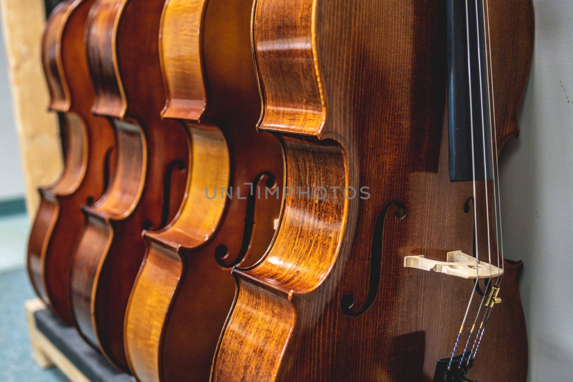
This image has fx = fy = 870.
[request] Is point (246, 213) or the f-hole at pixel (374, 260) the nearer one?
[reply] the f-hole at pixel (374, 260)
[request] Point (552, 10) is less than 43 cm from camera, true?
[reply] no
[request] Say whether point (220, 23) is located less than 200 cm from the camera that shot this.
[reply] yes
